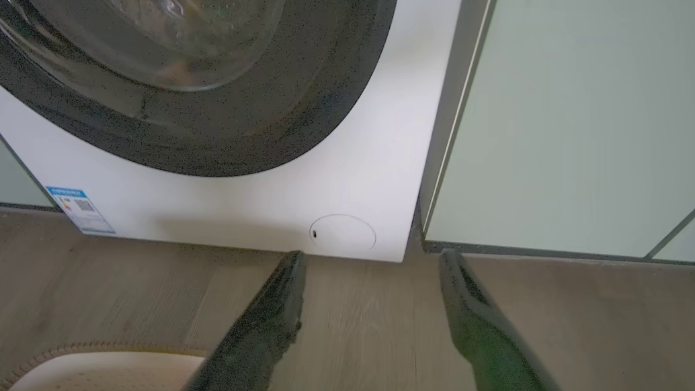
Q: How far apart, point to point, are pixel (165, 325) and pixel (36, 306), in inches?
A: Around 9.0 inches.
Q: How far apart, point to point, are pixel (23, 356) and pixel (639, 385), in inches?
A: Around 37.3 inches.
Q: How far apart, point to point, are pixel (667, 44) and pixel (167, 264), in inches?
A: Around 30.8 inches.
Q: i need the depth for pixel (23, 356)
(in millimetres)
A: I'd estimate 484 millimetres.
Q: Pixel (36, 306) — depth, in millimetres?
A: 553 millimetres from the camera.
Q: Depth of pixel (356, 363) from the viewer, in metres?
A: Approximately 0.495 metres.
